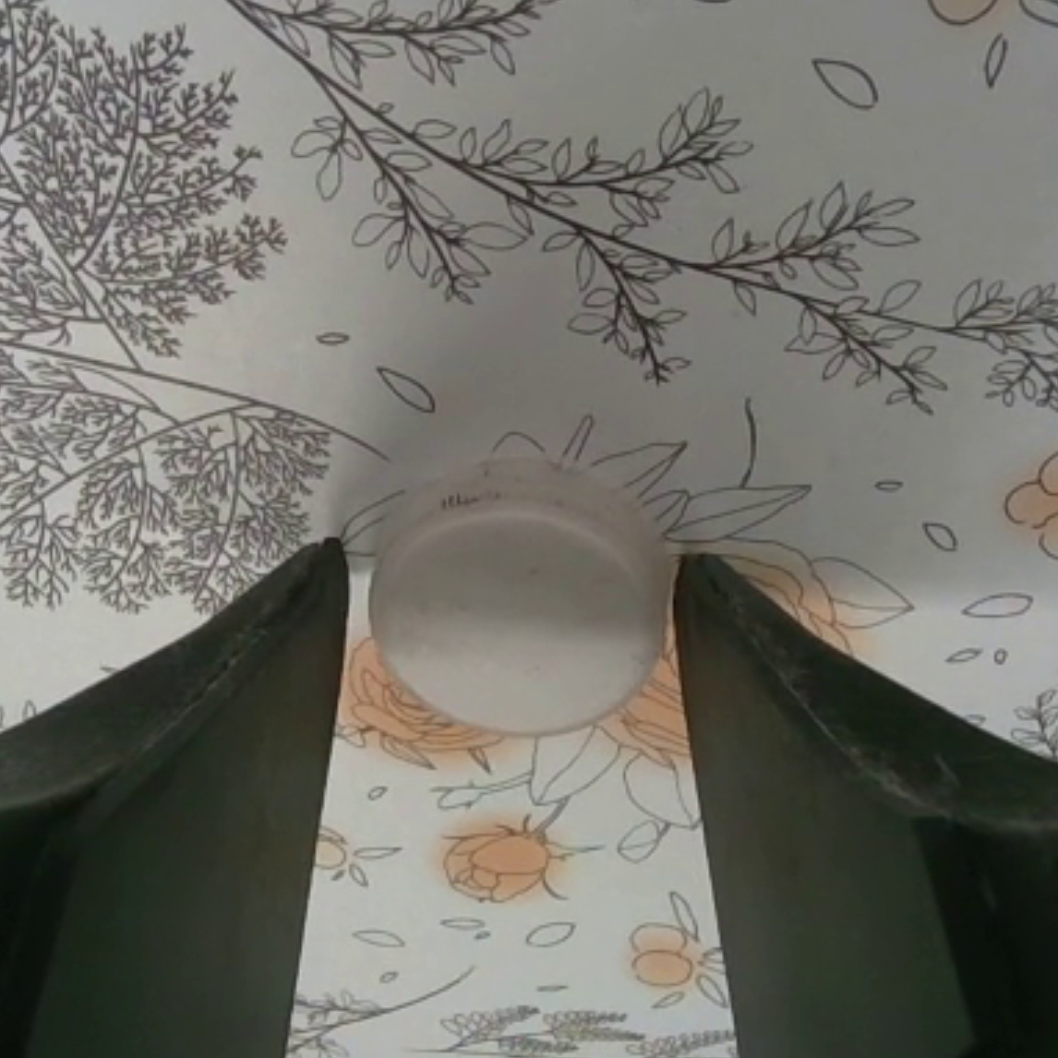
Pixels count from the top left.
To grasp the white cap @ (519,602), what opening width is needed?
1.5 inches
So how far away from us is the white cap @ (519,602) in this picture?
5.5 inches
